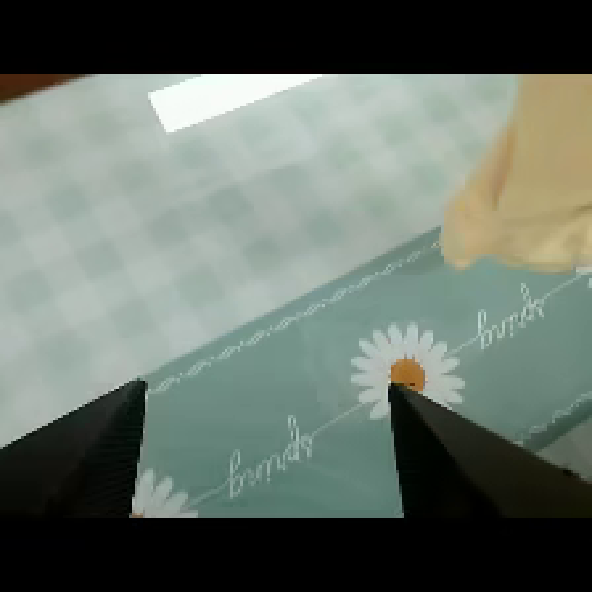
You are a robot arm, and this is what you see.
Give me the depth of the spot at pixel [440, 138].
~79.9 centimetres.
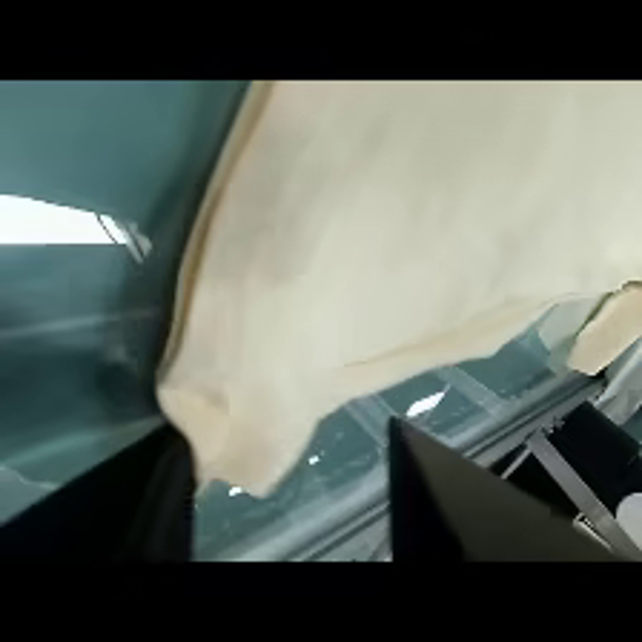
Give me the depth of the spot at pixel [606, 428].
~68.7 centimetres.
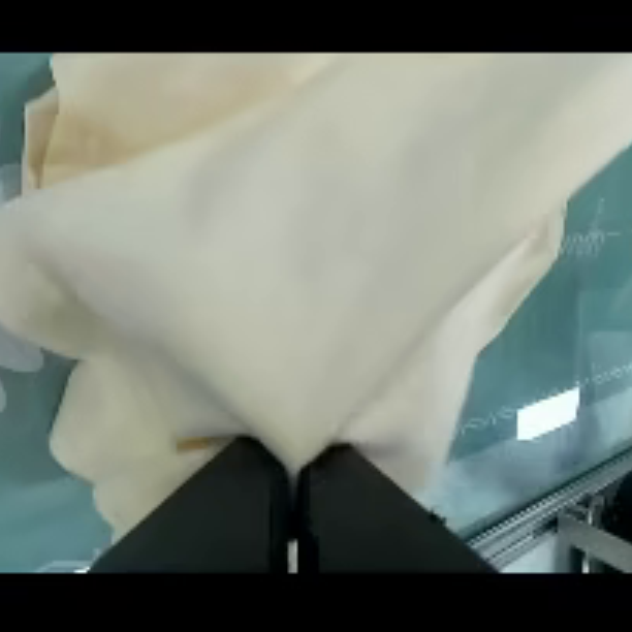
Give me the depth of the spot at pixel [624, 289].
~64.9 centimetres.
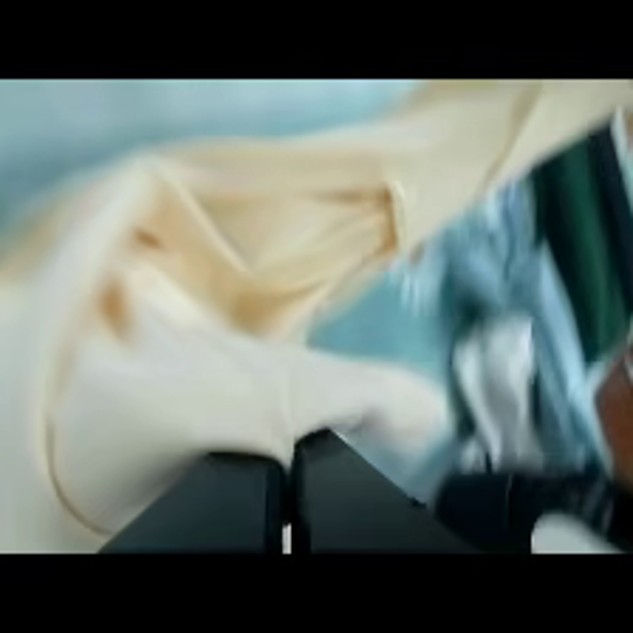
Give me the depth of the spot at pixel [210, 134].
~51.1 centimetres.
